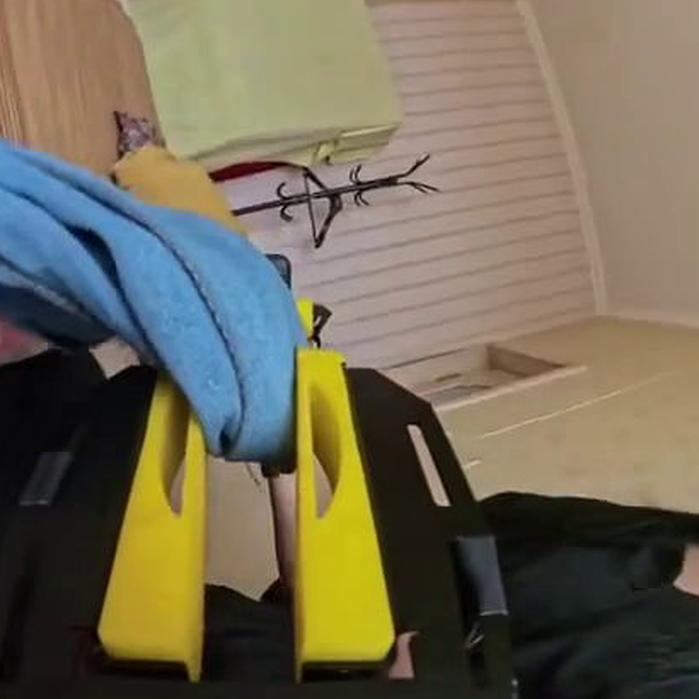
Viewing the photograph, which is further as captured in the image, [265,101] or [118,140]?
[265,101]

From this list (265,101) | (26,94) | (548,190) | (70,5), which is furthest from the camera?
(548,190)

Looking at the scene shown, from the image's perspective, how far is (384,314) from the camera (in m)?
2.916

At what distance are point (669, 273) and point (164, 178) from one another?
2871 mm

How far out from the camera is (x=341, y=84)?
2318 mm

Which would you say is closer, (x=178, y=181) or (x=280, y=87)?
(x=178, y=181)

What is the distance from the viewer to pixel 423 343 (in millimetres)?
2996

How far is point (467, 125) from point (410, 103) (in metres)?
0.408

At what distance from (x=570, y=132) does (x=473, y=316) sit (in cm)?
154.3

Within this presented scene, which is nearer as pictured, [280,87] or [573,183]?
[280,87]

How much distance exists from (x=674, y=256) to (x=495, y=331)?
1.221 meters

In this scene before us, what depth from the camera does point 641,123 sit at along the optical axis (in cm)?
246.0

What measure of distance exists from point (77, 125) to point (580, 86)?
3.286 meters

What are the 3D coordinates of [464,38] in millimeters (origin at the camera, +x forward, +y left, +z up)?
(2875, -853, 2083)

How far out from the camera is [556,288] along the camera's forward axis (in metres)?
3.185

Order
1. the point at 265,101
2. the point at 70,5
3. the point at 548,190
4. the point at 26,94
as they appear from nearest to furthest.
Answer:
1. the point at 26,94
2. the point at 70,5
3. the point at 265,101
4. the point at 548,190

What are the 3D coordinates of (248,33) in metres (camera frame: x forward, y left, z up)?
(2.104, 0.452, 1.608)

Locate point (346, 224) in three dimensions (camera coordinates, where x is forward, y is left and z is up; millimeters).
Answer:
(2792, 3, 736)

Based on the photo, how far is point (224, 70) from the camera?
208.9 centimetres

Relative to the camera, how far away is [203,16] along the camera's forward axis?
2.010 m

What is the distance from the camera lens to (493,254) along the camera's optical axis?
304.0cm

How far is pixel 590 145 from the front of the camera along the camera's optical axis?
9.683ft

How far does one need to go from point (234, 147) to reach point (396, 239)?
1.119 m
